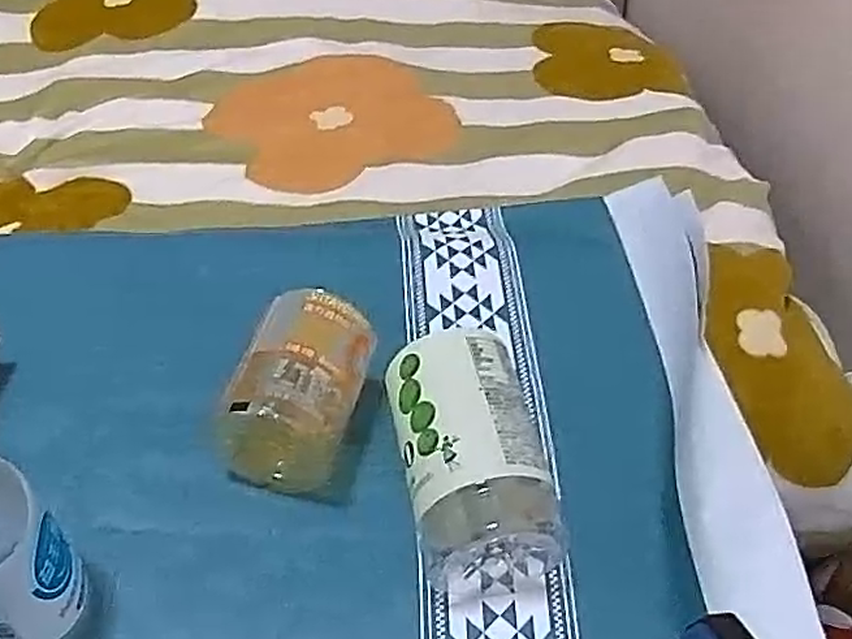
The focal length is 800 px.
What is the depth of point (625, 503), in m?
0.37
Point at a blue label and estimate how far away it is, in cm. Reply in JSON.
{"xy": [51, 549], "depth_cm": 30.1}
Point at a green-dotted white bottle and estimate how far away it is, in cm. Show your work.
Pixel: (470, 443)
Opposite edges: (405, 471), (540, 439)
Span in pixels = √((540 - 405)² + (471 - 439)²) = 139 px
Actual span ≈ 5.9 cm
Depth = focal length × actual span / span in pixels = 800 × 5.9 / 139 = 34.0 cm
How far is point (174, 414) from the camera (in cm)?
40.8
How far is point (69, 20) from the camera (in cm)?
104.5
